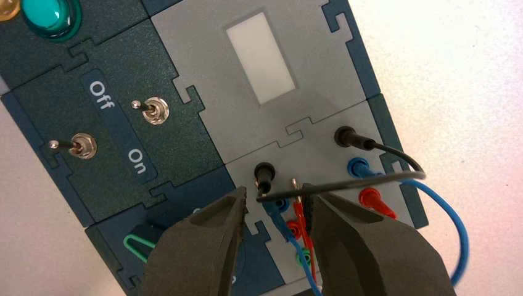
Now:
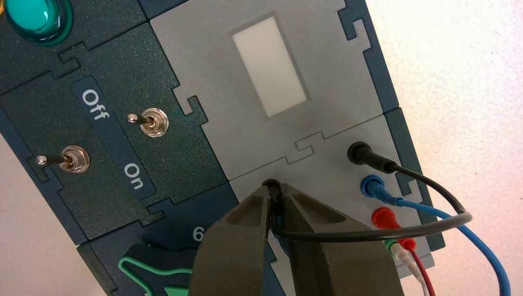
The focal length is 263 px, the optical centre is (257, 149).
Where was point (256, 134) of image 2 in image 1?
[249, 120]
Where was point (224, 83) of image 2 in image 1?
[219, 73]
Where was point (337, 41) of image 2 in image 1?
[321, 33]
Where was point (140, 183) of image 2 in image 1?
[143, 168]
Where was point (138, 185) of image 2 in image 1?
[141, 170]
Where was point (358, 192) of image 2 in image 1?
[345, 173]
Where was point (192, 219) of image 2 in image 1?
[191, 201]
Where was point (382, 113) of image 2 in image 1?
[365, 99]
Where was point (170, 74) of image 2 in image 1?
[170, 66]
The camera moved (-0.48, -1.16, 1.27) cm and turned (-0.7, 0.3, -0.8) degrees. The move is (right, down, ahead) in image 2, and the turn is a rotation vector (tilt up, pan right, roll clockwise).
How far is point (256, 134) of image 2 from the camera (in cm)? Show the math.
Match in image 1: (249, 120)
Lens distortion: small
Without the rotation = (249, 120) rotated by (0.7, -0.3, 0.8) degrees = (248, 117)
Parallax in y = 117 − 134 = -17 px
Pixels from centre = 117 − 149 = -32 px
Depth = (focal length × move down − pixels from centre × move ahead) ÷ parallax = (263 × (-1.16) − (-32) × 1.27) ÷ (-17) = (-305.08 − (-40.64)) ÷ (-17) = -264.44 ÷ (-17) = 15.6 cm
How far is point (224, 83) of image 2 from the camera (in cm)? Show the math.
Match in image 1: (219, 73)
Lens distortion: small
Without the rotation = (219, 73) rotated by (0.7, -0.3, 0.8) degrees = (219, 69)
Parallax in y = 69 − 83 = -14 px
Pixels from centre = 69 − 149 = -80 px
Depth = (focal length × move down − pixels from centre × move ahead) ÷ parallax = (263 × (-1.16) − (-80) × 1.27) ÷ (-14) = (-305.08 − (-101.6)) ÷ (-14) = -203.48 ÷ (-14) = 14.5 cm
